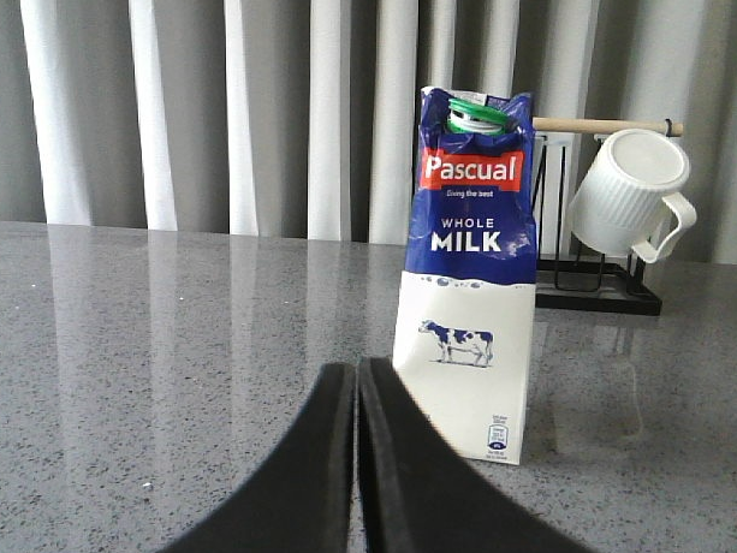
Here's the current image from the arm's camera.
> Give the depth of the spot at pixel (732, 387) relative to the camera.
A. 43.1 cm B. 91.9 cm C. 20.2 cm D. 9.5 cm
A. 43.1 cm
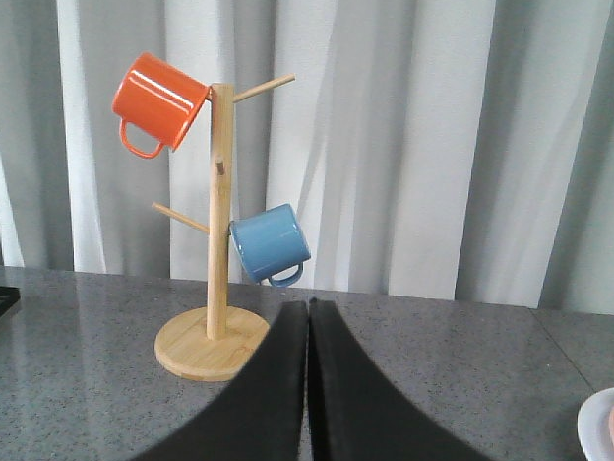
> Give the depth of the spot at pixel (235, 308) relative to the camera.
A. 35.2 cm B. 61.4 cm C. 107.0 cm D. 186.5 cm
B. 61.4 cm
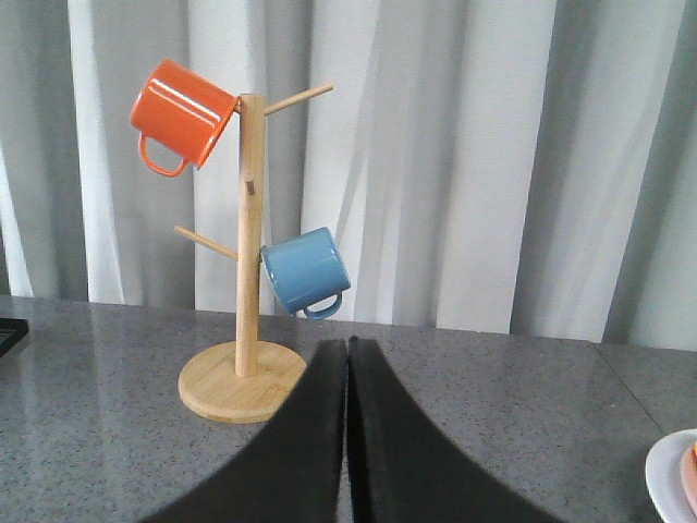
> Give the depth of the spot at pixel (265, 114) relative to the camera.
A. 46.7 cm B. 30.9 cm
A. 46.7 cm
